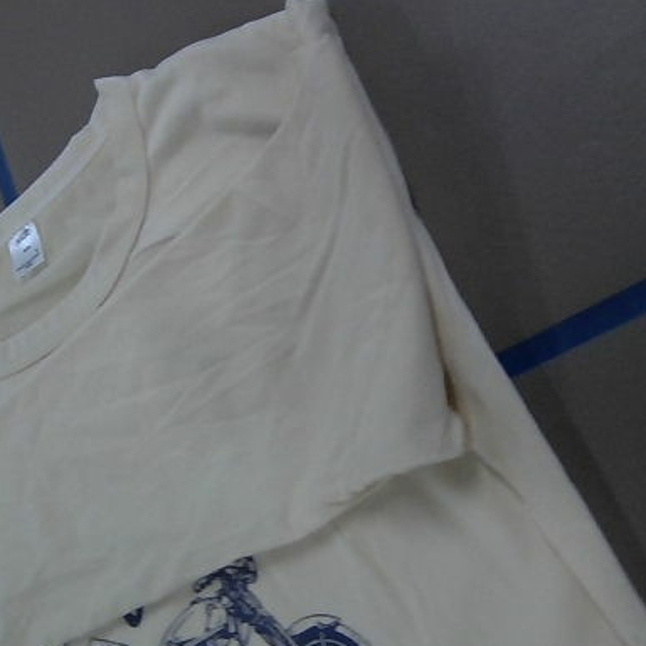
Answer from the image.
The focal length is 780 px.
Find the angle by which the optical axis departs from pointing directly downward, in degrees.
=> 28°.
